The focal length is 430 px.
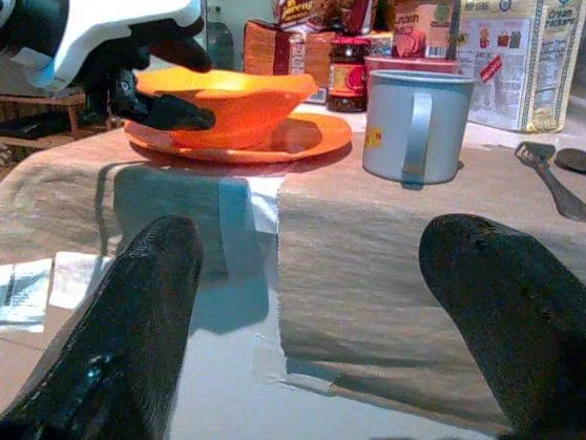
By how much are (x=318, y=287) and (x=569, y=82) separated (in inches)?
17.84

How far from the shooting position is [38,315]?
37.4 centimetres

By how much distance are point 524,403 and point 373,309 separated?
24.1 centimetres

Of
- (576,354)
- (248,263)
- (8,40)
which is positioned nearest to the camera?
(576,354)

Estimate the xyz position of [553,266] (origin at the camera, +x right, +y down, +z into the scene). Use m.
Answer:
(0.043, 0.008, 0.072)

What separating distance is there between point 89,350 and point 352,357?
0.30m

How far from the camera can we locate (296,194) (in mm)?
297

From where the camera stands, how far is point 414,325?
31.2 cm

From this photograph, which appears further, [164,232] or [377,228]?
[377,228]

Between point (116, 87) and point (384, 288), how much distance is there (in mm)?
215

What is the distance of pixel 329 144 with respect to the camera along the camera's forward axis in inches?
14.79

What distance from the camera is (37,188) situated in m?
0.34

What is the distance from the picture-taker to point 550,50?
0.51 meters

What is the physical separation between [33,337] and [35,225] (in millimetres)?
117

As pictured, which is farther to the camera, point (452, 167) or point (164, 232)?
point (452, 167)

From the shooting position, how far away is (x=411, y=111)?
0.30 m

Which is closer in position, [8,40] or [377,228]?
[8,40]

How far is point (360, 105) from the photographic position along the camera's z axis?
626mm

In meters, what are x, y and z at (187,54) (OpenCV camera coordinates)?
(-0.071, -0.112, 0.282)

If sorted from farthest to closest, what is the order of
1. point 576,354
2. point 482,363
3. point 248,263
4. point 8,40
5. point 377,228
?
point 248,263 > point 377,228 > point 8,40 > point 482,363 > point 576,354

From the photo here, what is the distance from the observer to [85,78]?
0.22 m

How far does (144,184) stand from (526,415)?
0.973ft

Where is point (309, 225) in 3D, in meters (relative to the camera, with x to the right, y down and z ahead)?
(0.011, 0.004, 0.298)
